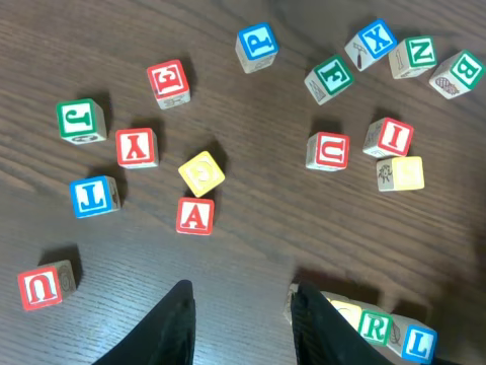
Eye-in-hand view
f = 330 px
<question>Would the yellow block at 201,173 go between two walls 0.06 metres apart?</question>
<answer>yep</answer>
